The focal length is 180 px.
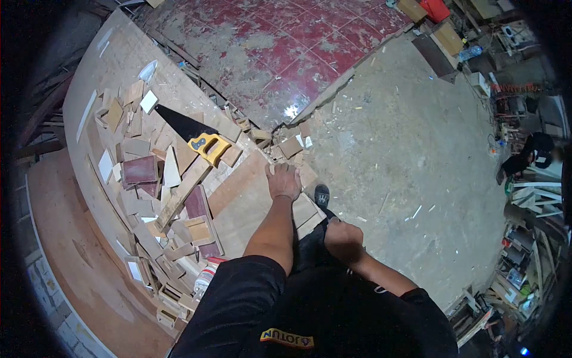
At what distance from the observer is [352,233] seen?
40.5 cm

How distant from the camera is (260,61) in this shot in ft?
3.49

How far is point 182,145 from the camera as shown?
58.9 cm

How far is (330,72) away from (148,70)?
109.5 centimetres

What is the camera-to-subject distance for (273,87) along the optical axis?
111.0 centimetres

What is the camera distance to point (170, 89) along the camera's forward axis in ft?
1.80

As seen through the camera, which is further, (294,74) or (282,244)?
(294,74)

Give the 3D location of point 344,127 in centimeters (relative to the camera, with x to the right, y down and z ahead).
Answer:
(35.7, -42.9, 127.7)

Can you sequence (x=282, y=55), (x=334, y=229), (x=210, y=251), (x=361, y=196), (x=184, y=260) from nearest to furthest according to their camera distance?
(x=334, y=229), (x=210, y=251), (x=184, y=260), (x=282, y=55), (x=361, y=196)

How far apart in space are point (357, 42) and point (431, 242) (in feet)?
6.79

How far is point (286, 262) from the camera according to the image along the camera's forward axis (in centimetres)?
29.9

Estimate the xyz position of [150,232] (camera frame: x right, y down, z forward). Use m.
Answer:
(-0.690, 0.224, 0.646)

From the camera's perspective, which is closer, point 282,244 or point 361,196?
point 282,244

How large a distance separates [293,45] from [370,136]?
90.3cm

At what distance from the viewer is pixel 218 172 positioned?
0.62 m

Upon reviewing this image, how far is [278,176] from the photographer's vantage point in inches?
22.78

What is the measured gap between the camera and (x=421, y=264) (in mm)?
1612

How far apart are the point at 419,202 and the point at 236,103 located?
1.78 metres

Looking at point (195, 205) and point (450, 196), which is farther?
point (450, 196)

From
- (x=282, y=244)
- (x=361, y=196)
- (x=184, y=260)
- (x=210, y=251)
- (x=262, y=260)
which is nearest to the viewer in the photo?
(x=262, y=260)

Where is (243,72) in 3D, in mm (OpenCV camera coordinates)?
(-374, -803, 1087)

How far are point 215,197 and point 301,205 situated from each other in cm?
31.7

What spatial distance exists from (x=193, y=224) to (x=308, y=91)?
104.4cm
